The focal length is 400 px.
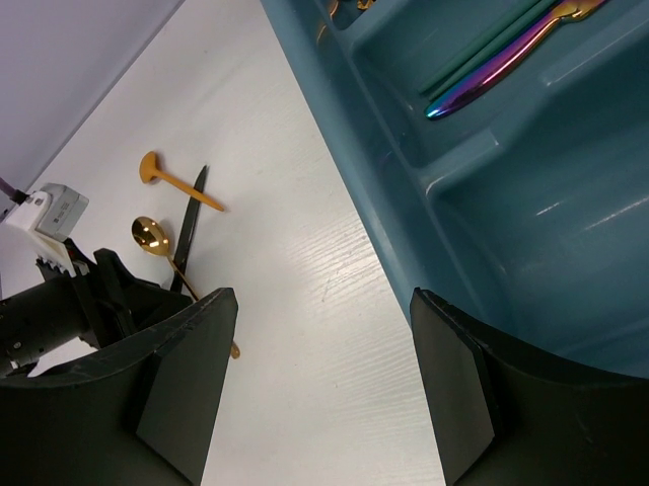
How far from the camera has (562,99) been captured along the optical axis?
0.595 ft

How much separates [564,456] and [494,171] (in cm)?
18.6

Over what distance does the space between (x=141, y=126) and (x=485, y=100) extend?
43.4 cm

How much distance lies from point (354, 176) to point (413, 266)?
0.058 metres

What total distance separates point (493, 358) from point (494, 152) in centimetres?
15.8

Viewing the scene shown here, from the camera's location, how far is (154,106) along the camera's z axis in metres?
0.506

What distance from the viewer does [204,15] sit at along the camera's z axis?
46.0 centimetres

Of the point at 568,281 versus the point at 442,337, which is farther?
the point at 568,281

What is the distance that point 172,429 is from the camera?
90 millimetres

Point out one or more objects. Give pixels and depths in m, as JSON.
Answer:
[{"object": "black knife", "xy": [190, 228], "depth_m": 0.440}, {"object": "purple-iridescent utensil", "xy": [507, 61], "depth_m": 0.252}]

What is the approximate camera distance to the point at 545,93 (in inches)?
7.07

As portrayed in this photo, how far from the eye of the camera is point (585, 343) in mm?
218

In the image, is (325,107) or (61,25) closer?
(325,107)

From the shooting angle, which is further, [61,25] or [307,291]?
[61,25]

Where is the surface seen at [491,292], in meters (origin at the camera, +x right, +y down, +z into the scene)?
(0.098, 0.029, 0.229)

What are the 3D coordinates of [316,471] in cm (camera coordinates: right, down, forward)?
(-0.3, 18.7, 32.2)

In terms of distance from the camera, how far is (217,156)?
425mm

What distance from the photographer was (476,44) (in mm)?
260
